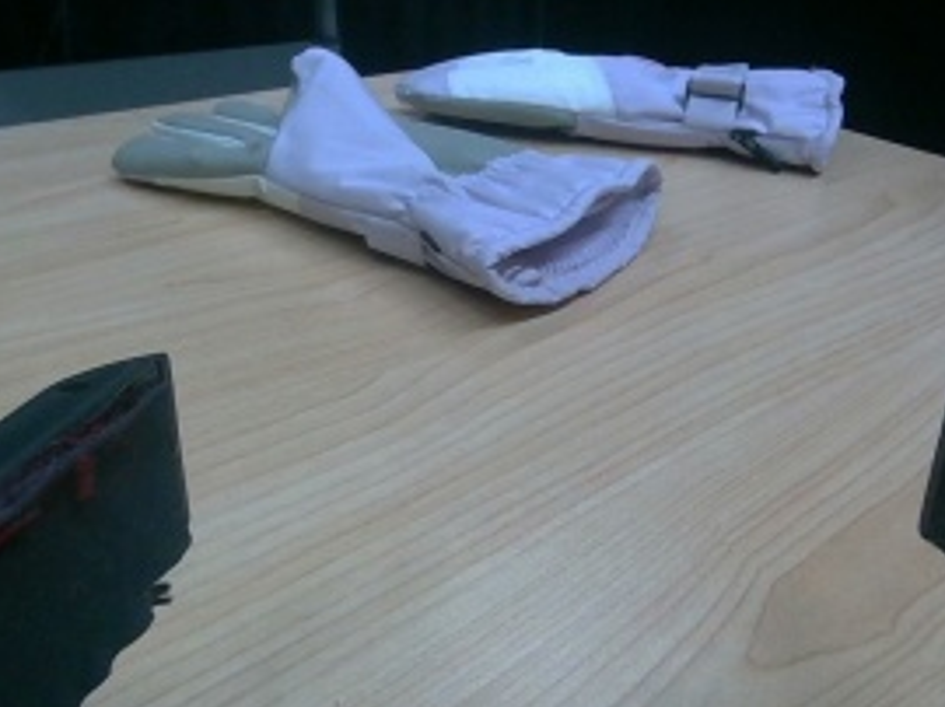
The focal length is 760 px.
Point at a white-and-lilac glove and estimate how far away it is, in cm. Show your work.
Pixel: (764, 113)
Endpoints: (400, 87), (840, 122)
Size in the image = √((840 - 400)² + (122 - 87)²) = 441 px
Actual size ≈ 24.1 cm
Distance = focal length · actual size / size in the image = 760 · 24.1 / 441 = 41.5 cm
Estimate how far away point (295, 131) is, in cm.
31.9
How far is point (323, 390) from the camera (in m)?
0.227
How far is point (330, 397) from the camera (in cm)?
22.4
